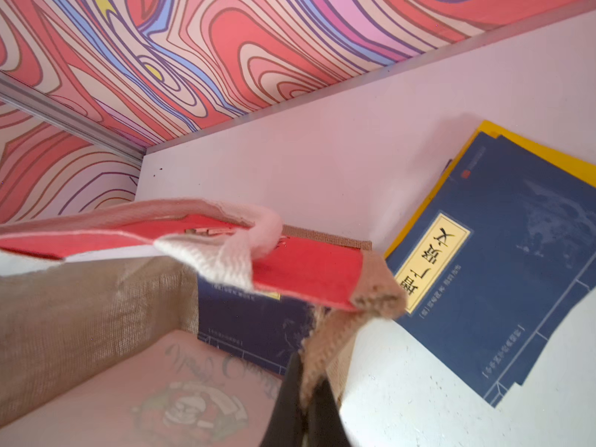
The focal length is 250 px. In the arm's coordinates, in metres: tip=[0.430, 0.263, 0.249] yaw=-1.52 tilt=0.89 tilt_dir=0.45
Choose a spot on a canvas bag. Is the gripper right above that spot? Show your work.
Canvas bag: pixel (28, 348)
Spot straight below the gripper: (395, 332)
Error right in the image ≈ -0.284 m
Error up in the image ≈ -0.011 m
Image right, in the arm's axes = (cos(yaw), sin(yaw)) = (cos(-1.52), sin(-1.52)) = (0.051, -0.999)
Image up, in the arm's axes = (-sin(yaw), cos(yaw)) = (0.999, 0.051)
Move = error right × image right + error up × image up = -0.284 × (0.051, -0.999) + (-0.011) × (0.999, 0.051) = (-0.025, 0.283) m
Target = tip + move = (0.430, 0.263) + (-0.025, 0.283) = (0.405, 0.546) m
Distance to move = √((-0.025)² + 0.283²) = 0.284 m
Lined up (within 0.02 m)? 0.284 ≥ 0.02, so no
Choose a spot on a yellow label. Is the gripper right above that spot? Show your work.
Yellow label: pixel (445, 236)
Spot straight below the gripper: (395, 332)
Error right in the image ≈ 0.064 m
Error up in the image ≈ 0.087 m
Image right, in the arm's axes = (cos(yaw), sin(yaw)) = (cos(-1.52), sin(-1.52)) = (0.051, -0.999)
Image up, in the arm's axes = (-sin(yaw), cos(yaw)) = (0.999, 0.051)
Move = error right × image right + error up × image up = 0.064 × (0.051, -0.999) + 0.087 × (0.999, 0.051) = (0.090, -0.059) m
Target = tip + move = (0.430, 0.263) + (0.090, -0.059) = (0.520, 0.204) m
Distance to move = √(0.090² + (-0.059)²) = 0.108 m
Lined up (within 0.02 m)? 0.108 ≥ 0.02, so no
